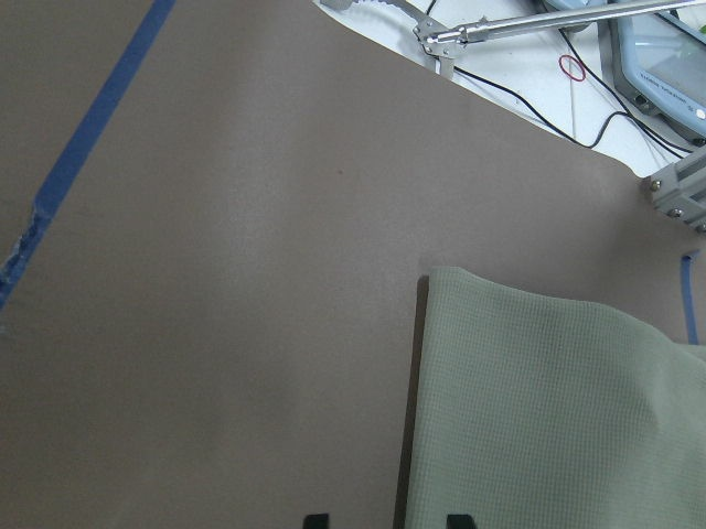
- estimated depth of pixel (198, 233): 23.9 cm
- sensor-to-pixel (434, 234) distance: 30.0 cm
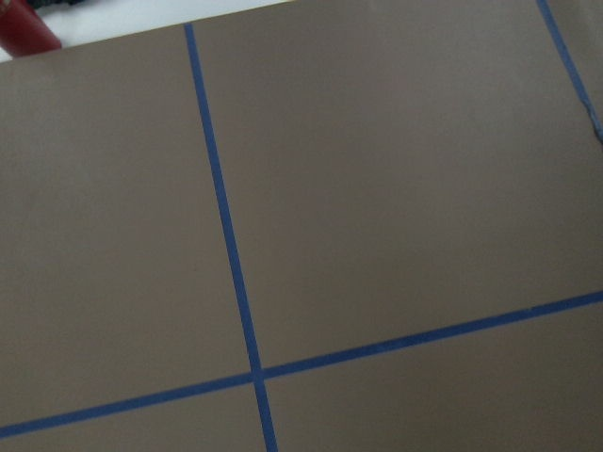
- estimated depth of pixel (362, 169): 44.2 cm
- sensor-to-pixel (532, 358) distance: 40.1 cm
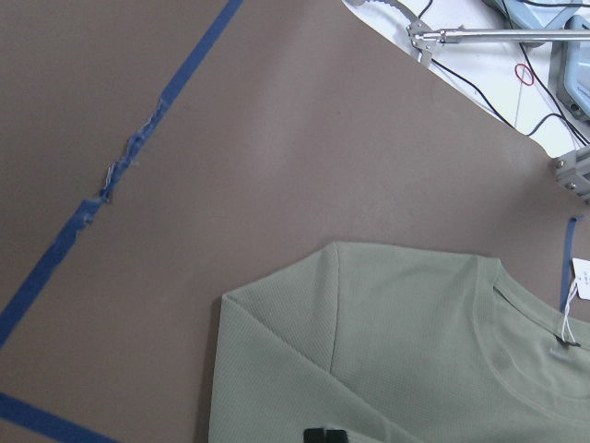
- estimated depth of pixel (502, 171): 43.4 cm
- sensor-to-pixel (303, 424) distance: 27.0 cm
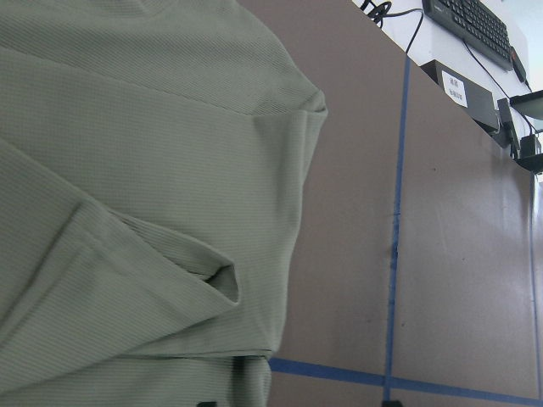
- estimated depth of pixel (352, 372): 35.3 cm
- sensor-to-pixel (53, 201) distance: 21.9 cm
